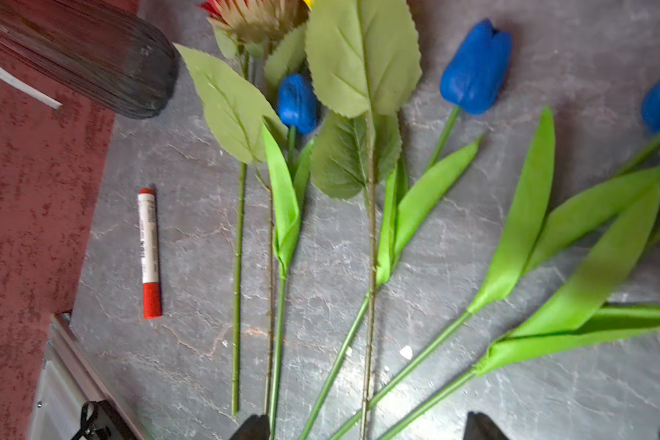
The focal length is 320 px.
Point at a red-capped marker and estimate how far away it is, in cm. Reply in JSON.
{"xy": [147, 198], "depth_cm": 38.1}
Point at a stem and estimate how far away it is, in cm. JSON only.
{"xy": [468, 374], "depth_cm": 19.5}
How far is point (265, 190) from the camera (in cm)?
30.1
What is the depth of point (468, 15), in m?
0.214
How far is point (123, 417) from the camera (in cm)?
40.5
